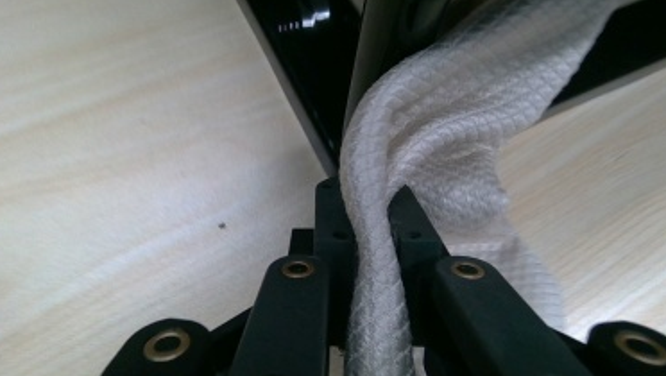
how far the white woven cloth at pixel (434, 144) from point (24, 299)
[millimeters]
128 mm
Taking 260 mm as the threshold, is point (285, 133) beyond it from the camera?
no
What's the camera depth reading for point (9, 314), in millimeters?
113 mm
